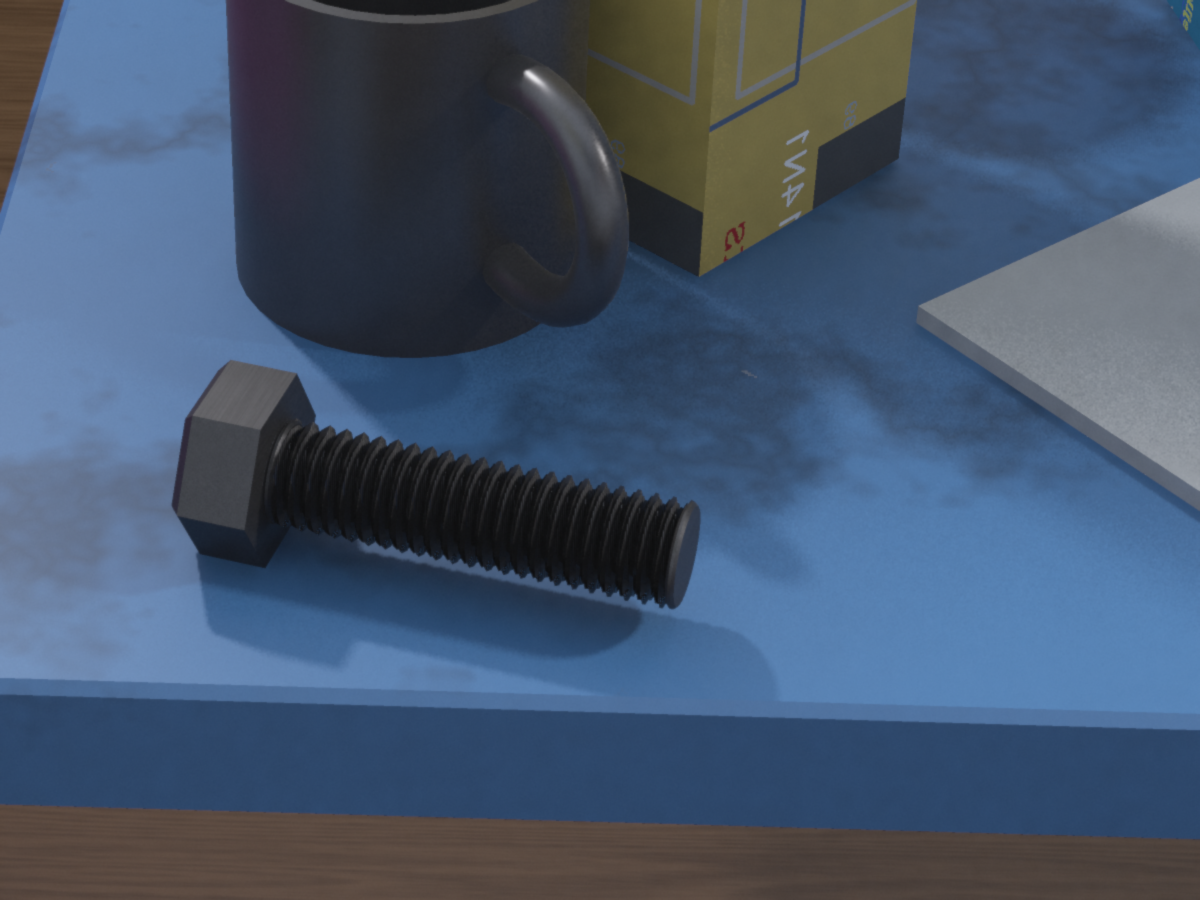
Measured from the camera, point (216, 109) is 26.3 inches away.
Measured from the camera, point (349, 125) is 22.2 inches away.
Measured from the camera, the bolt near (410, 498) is 20.6 inches away.
